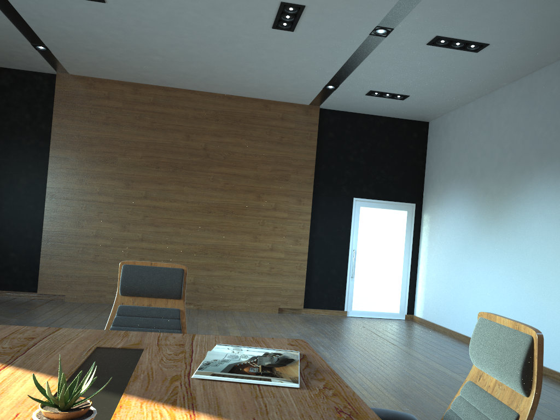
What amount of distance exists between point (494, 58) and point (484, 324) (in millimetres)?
5161

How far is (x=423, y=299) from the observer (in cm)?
869

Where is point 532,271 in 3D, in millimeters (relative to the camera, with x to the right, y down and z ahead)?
(3093, 480, 5937)

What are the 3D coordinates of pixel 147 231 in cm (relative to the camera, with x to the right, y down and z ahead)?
(-223, -1, 814)

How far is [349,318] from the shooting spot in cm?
865

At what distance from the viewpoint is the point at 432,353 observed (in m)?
6.29

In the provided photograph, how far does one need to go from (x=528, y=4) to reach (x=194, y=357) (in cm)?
456

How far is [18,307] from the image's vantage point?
706 centimetres

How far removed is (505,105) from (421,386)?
4.24 m

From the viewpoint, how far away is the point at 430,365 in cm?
562

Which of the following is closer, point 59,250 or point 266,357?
point 266,357

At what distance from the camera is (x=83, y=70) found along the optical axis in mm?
7664

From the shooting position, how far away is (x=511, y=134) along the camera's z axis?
6567 mm

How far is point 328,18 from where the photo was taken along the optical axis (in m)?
5.19

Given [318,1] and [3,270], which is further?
[3,270]

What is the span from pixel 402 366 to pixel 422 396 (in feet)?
3.55

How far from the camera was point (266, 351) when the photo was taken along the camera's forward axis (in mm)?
2180

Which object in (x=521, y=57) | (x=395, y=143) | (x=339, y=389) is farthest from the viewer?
(x=395, y=143)

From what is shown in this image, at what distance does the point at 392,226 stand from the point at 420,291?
128 centimetres

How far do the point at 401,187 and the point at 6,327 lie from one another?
7663mm

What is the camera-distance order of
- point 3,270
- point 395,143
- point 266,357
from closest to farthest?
point 266,357
point 3,270
point 395,143

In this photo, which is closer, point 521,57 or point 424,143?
point 521,57

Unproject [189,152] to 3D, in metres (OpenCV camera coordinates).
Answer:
(-1.54, -1.36, 8.25)
